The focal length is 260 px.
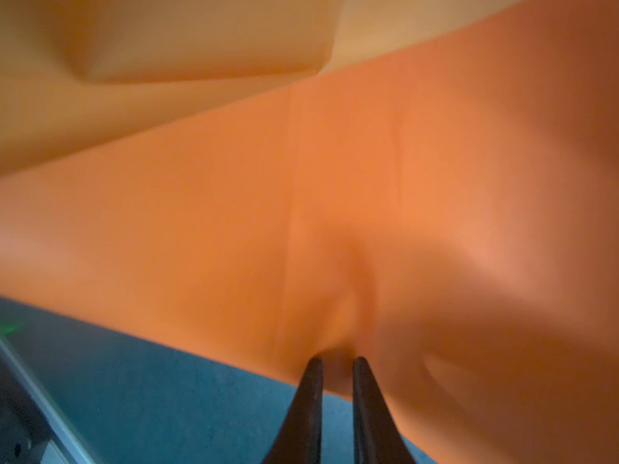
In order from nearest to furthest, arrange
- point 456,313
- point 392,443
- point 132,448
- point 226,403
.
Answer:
1. point 392,443
2. point 456,313
3. point 226,403
4. point 132,448

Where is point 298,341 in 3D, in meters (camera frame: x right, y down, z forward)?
(-0.004, 0.044, 0.114)

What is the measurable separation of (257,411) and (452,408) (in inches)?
3.81

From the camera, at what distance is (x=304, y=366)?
11.4 centimetres

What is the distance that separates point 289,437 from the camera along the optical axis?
0.063 metres

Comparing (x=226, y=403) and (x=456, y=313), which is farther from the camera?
(x=226, y=403)

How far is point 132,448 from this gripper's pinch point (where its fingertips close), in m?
0.162

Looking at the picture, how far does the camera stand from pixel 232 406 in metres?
0.146

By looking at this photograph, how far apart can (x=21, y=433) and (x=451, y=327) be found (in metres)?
0.304

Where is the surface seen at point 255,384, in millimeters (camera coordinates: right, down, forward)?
(-27, 74, 140)

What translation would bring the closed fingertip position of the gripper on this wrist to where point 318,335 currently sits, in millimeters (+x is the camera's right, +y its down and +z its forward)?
(-3, -8, 14)

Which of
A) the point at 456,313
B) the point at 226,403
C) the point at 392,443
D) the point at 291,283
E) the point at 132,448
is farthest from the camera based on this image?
the point at 132,448

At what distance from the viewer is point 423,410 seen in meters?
0.094

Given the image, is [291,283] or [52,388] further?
[52,388]

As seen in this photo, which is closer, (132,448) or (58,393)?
(132,448)

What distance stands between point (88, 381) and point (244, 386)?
126 mm

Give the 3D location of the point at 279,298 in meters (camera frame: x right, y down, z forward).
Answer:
(-0.012, 0.027, 0.115)

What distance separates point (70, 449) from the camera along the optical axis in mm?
197

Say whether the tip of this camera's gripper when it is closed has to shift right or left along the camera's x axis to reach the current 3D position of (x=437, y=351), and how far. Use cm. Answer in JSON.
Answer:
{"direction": "right", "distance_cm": 4.0}

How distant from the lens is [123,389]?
17.8 centimetres

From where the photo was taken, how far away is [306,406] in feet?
0.233

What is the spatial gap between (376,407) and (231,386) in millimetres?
103

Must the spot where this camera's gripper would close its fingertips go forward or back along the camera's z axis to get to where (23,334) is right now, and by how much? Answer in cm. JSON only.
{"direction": "forward", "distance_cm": 12.4}

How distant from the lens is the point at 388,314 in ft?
0.323

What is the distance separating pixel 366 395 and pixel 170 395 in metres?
0.140

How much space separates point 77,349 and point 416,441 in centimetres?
22.1

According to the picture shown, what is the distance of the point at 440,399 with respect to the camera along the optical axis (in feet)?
0.301
